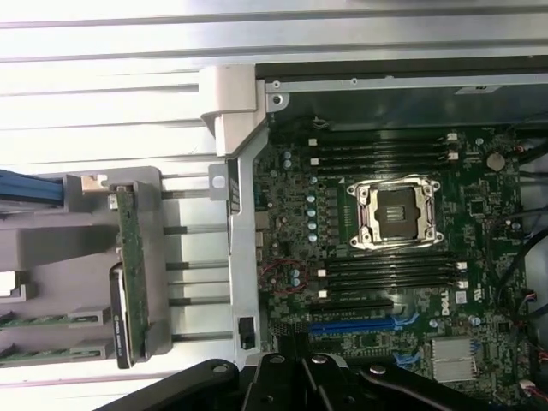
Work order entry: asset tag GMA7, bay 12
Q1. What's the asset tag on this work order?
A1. The asset tag is GMA7.

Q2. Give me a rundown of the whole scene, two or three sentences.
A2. An open metal computer chassis sits on the right with a green Dell motherboard inside, showing a metal-framed CPU socket between banks of black slots. To the left, a grey tray holds several parts, including green boards standing in its slots. Both rest on a ribbed silver metal surface, and a black gripper pokes in at the bottom edge.

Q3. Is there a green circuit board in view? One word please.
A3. Yes

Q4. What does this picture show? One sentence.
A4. It's a top-down view of an opened computer case with its motherboard exposed, next to a grey tray of parts on a ribbed metal surface.

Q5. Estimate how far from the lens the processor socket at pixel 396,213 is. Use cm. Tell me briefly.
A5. About 36.2cm.

